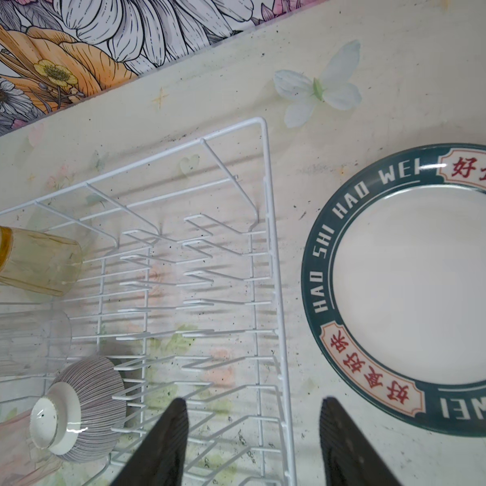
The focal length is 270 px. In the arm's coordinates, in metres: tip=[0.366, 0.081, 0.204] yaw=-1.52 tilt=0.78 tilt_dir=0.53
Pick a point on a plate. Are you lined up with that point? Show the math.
Plate: at (444, 286)
Spot straight below the gripper: (323, 357)
Error right in the image ≈ 0.096 m
Error up in the image ≈ 0.053 m
Image right, in the arm's axes = (cos(yaw), sin(yaw)) = (cos(-1.52), sin(-1.52)) = (0.051, -0.999)
Image up, in the arm's axes = (-sin(yaw), cos(yaw)) = (0.999, 0.051)
Move = error right × image right + error up × image up = 0.096 × (0.051, -0.999) + 0.053 × (0.999, 0.051) = (0.058, -0.093) m
New position = tip + move = (0.366, 0.081) + (0.058, -0.093) = (0.424, -0.012) m
Length of the move = √(0.058² + (-0.093)²) = 0.110 m
Lined up (within 0.02 m)? 0.110 ≥ 0.02, so no
